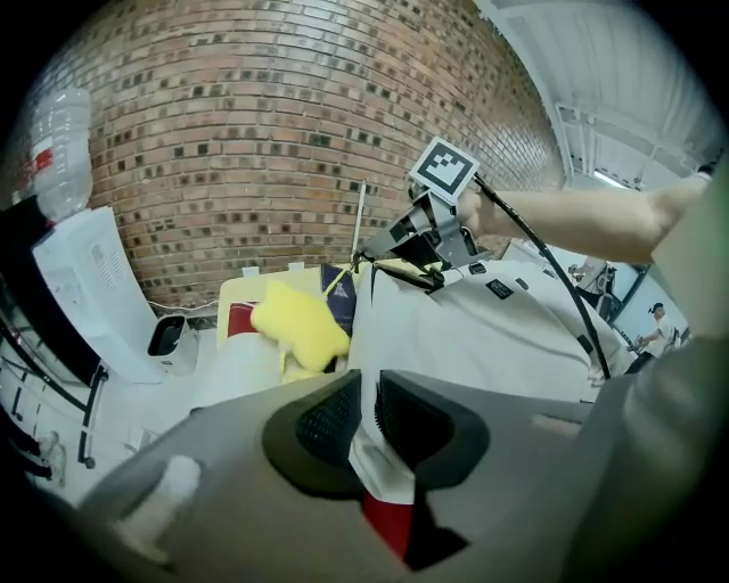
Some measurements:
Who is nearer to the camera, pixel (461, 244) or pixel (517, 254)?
pixel (461, 244)

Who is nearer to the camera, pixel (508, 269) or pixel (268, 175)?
pixel (508, 269)

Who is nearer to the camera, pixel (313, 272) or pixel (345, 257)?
pixel (313, 272)

